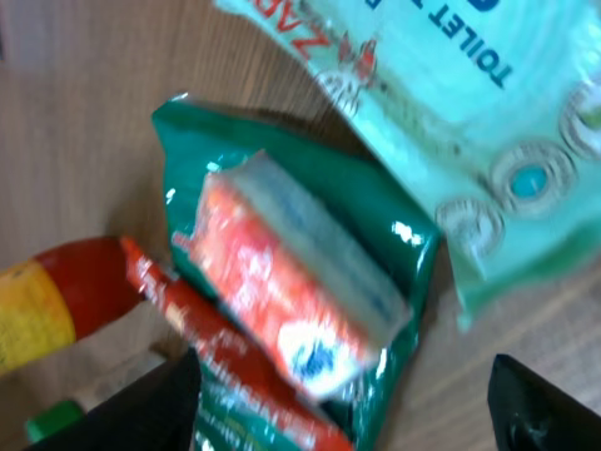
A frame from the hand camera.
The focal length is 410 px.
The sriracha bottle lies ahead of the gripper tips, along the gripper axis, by 0.109 metres.
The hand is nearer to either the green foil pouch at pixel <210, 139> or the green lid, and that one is the green foil pouch.
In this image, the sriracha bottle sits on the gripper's left.
